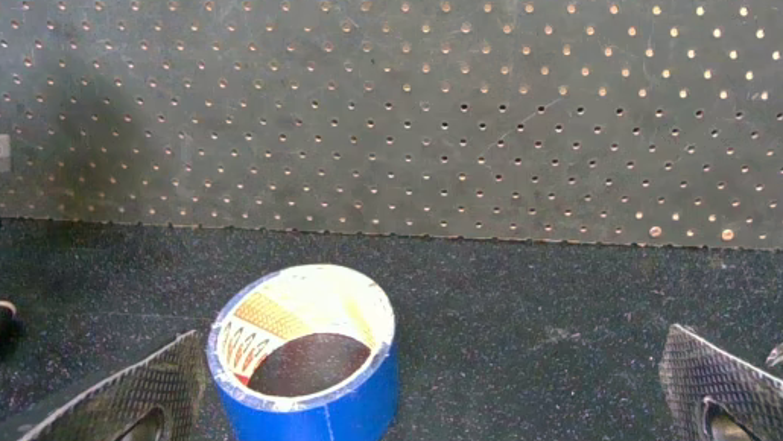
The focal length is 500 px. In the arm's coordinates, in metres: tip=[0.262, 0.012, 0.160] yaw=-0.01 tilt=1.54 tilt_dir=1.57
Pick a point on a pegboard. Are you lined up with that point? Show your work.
Pegboard: pixel (596, 73)
Spot straight below the gripper: below the picture
Offset right in the picture ~ 0.097 m
Offset up in the picture ~ 0.237 m
Picture right, in the arm's axes = (cos(yaw), sin(yaw)) = (cos(-0.01), sin(-0.01)) = (1.000, -0.010)
Picture up, in the arm's axes = (-sin(yaw), cos(yaw)) = (0.010, 1.000)
Move = offset right * picture right + offset up * picture up = 0.097 * (1.000, -0.010) + 0.237 * (0.010, 1.000) = (0.099, 0.236) m
Goal = tip + move = (0.262, 0.012) + (0.099, 0.236) = (0.361, 0.248) m
Distance to move = sqrt(0.099**2 + 0.236**2) = 0.256 m
Lined up (within 0.02 m)? 0.256 >= 0.02, so no
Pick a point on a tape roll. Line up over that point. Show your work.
Tape roll: pixel (312, 301)
Spot straight below the gripper: below the picture
Offset right in the picture ~ -0.073 m
Offset up in the picture ~ 0.141 m
Picture right, in the arm's axes = (cos(yaw), sin(yaw)) = (cos(-0.01), sin(-0.01)) = (1.000, -0.010)
Picture up, in the arm's axes = (-sin(yaw), cos(yaw)) = (0.010, 1.000)
Move = offset right * picture right + offset up * picture up = -0.073 * (1.000, -0.010) + 0.141 * (0.010, 1.000) = (-0.072, 0.142) m
Goal = tip + move = (0.262, 0.012) + (-0.072, 0.142) = (0.190, 0.154) m
Distance to move = sqrt((-0.072)**2 + 0.142**2) = 0.159 m
Lined up before the move (within 0.02 m)? 0.159 >= 0.02, so no
